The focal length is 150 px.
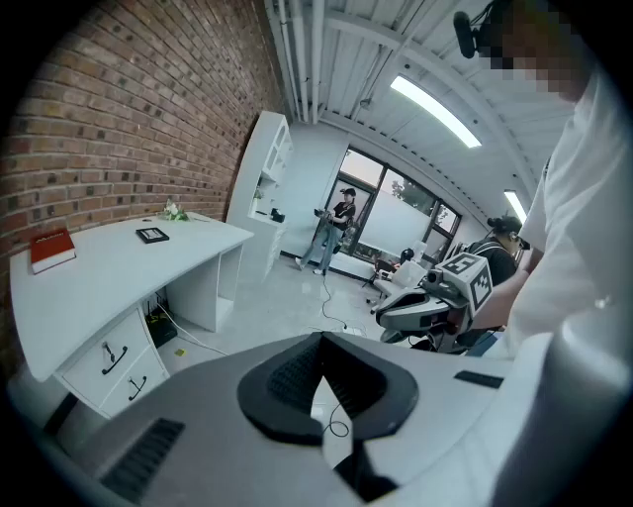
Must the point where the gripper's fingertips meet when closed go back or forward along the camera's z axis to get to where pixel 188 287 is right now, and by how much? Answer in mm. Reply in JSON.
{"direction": "forward", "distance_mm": 700}

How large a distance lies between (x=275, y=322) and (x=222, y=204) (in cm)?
132.7

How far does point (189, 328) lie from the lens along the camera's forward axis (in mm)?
847

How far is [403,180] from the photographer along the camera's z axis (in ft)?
9.43

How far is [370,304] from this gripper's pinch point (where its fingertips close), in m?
2.46

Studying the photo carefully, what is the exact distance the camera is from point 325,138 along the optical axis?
2.33m

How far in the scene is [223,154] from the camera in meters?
1.07

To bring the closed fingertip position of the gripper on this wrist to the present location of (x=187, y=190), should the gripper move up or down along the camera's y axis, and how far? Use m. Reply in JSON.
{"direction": "up", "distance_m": 0.541}

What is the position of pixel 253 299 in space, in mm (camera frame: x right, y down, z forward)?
(-684, 463, 1472)

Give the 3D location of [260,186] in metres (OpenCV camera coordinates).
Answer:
(-0.841, -1.002, 1.978)

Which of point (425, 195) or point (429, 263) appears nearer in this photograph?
point (425, 195)

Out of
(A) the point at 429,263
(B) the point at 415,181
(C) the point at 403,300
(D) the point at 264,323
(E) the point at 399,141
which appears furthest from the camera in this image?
(A) the point at 429,263

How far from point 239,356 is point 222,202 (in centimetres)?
174.5

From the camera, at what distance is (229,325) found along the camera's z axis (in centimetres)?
105.9

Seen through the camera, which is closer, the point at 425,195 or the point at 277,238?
the point at 277,238

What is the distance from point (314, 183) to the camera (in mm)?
2553

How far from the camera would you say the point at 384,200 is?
2.97 meters

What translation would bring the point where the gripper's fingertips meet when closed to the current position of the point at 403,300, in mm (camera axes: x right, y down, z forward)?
(136, 23, 120)

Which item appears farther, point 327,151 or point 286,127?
point 327,151

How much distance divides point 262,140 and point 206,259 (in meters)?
1.42

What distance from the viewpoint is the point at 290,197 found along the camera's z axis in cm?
257.4

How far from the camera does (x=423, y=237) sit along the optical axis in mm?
3268

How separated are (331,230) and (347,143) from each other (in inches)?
67.85

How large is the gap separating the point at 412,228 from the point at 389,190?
1.07 m

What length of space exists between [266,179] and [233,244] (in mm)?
1596

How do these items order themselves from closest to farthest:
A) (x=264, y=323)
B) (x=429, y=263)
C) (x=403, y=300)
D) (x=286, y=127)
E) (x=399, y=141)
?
(x=403, y=300)
(x=264, y=323)
(x=286, y=127)
(x=399, y=141)
(x=429, y=263)

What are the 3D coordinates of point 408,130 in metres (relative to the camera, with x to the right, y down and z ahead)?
(1.498, -2.085, 1.823)
